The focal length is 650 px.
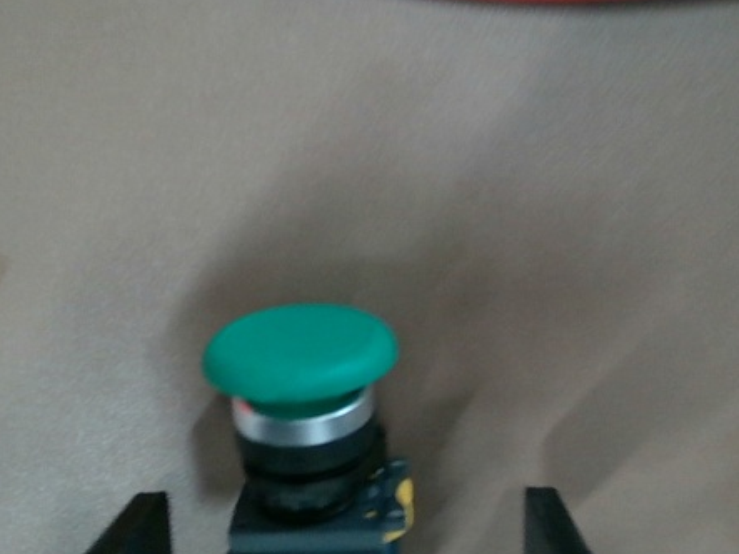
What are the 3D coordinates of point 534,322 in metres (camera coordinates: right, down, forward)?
(0.038, 0.010, 0.146)

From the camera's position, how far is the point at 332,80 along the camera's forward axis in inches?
5.37

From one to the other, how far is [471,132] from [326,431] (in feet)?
0.23

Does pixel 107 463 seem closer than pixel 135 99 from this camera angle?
No

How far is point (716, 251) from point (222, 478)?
0.13 metres

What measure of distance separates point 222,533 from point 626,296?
0.11 meters

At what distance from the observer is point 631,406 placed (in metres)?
0.15

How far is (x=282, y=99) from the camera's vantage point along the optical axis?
0.453 feet

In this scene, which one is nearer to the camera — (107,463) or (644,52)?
(644,52)

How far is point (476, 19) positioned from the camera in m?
0.13

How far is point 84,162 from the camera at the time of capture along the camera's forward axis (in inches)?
5.65

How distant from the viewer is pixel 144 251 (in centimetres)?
14.8

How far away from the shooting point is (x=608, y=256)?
0.14m

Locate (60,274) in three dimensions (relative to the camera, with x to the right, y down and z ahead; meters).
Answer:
(-0.071, -0.001, 0.150)

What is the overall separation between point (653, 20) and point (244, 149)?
9.0cm

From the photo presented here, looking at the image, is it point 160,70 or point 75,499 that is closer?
point 160,70

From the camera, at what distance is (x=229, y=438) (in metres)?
0.16
